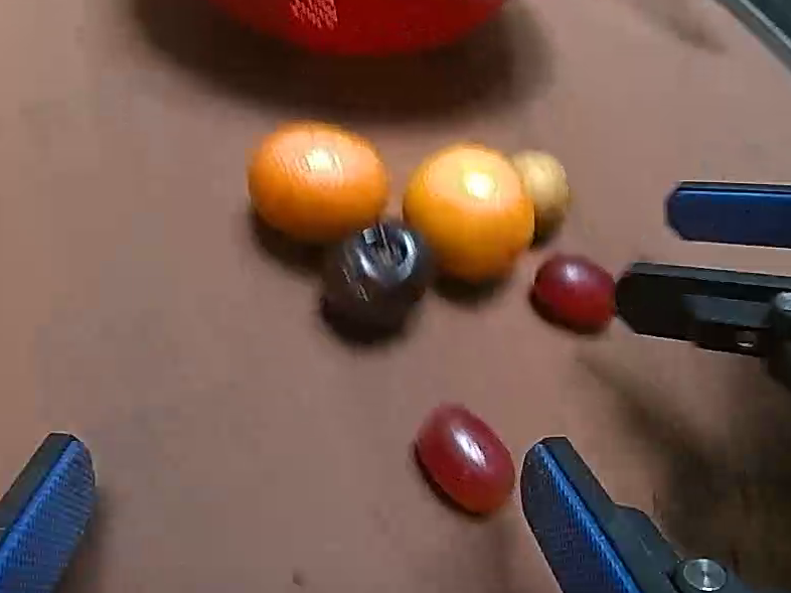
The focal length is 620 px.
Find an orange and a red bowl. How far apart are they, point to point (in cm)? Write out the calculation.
Orange: at (316, 179), depth ~ 15.5 cm
Red bowl: at (322, 2), depth ~ 19.4 cm
Difference in the image plane ~ 6.8 cm
Depth difference = 19.4 - 15.5 = 3.9 cm
Straight-line distance = sqrt(difference in the image plane**2 + depth difference**2) = sqrt(6.8**2 + 3.9**2) = 7.8 cm
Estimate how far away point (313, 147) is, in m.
0.158
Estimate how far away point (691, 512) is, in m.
0.143
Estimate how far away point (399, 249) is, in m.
0.152
